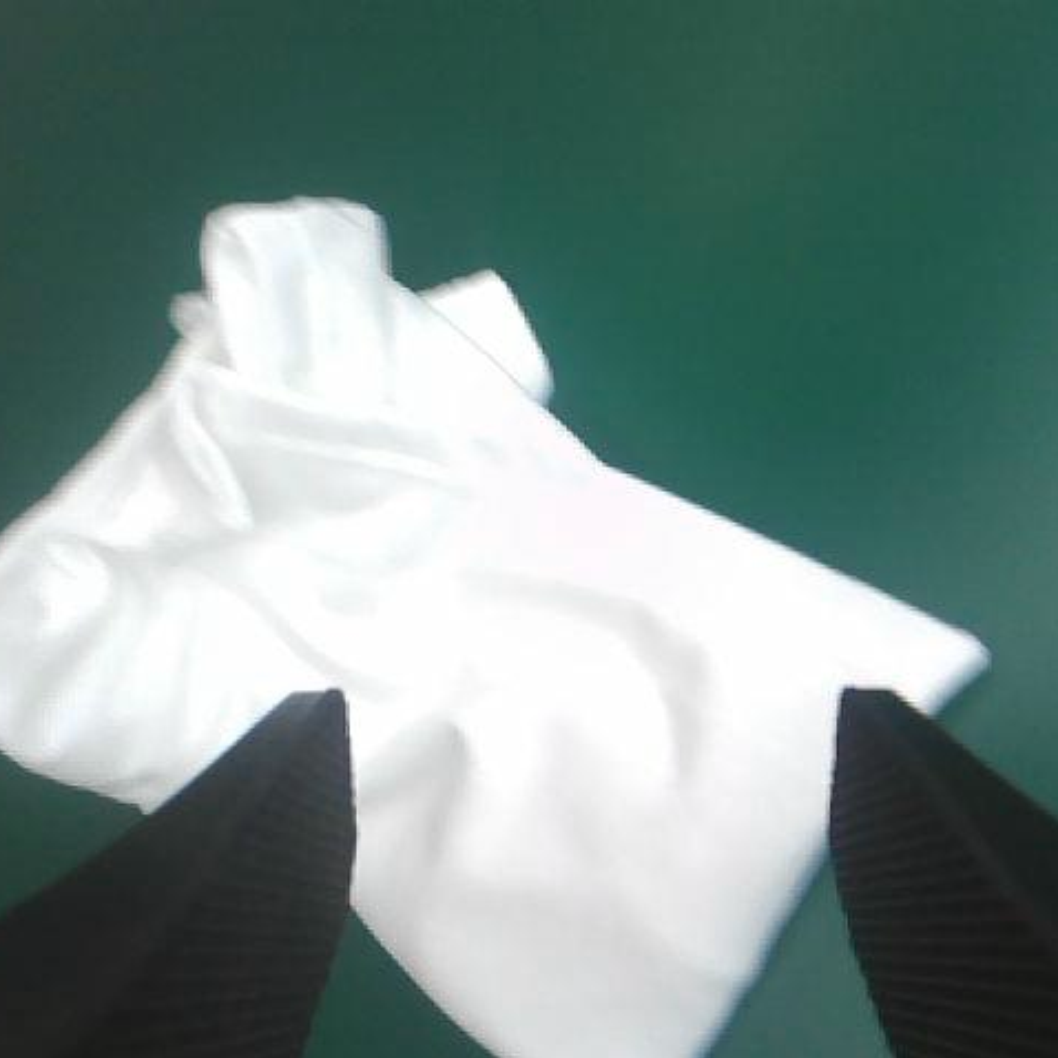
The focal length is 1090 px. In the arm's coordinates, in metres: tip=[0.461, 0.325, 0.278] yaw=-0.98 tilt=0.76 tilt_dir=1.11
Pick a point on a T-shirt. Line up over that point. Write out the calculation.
T-shirt: at (465, 667)
Going straight down, the gripper lands at: (869, 789)
Gap right in the picture ≈ -0.111 m
Gap up in the picture ≈ 0.032 m
Picture right, in the arm's axes = (cos(yaw), sin(yaw)) = (cos(-0.98), sin(-0.98)) = (0.557, -0.830)
Picture up, in the arm's axes = (-sin(yaw), cos(yaw)) = (0.830, 0.557)
Move = gap right × picture right + gap up × picture up = -0.111 × (0.557, -0.830) + 0.032 × (0.830, 0.557) = (-0.035, 0.110) m
Target = tip + move = (0.461, 0.325) + (-0.035, 0.110) = (0.426, 0.435) m
Distance to move = √((-0.035)² + 0.110²) = 0.115 m
Lined up already (within 0.02 m)? 0.115 ≥ 0.02, so no
